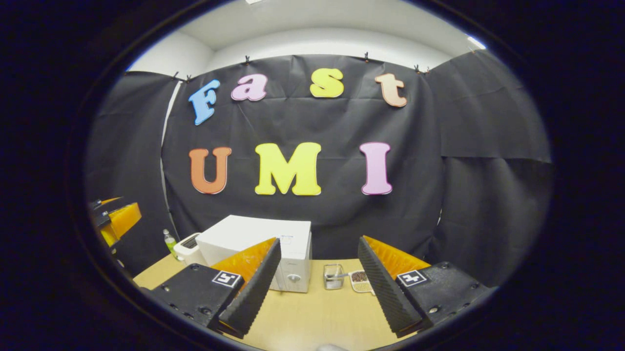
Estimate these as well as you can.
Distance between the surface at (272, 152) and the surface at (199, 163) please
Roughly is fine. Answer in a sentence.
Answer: The actual distance between the surface at (272, 152) and the surface at (199, 163) is close to 430mm.
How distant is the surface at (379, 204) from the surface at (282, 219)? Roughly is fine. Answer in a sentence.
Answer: Measured point to point, the surface at (282, 219) and the surface at (379, 204) are 540mm apart.
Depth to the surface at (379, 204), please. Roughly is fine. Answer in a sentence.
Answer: The range from the camera to the surface at (379, 204) is 811mm.
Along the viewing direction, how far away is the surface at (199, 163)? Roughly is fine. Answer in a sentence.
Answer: The depth at the surface at (199, 163) is 696mm.
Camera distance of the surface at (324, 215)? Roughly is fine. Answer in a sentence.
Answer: Relative to the camera, the surface at (324, 215) sits at a depth of 823mm.
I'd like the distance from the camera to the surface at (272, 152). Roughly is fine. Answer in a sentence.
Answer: Looking through the camera, the surface at (272, 152) is about 797mm away.
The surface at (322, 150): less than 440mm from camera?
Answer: No.
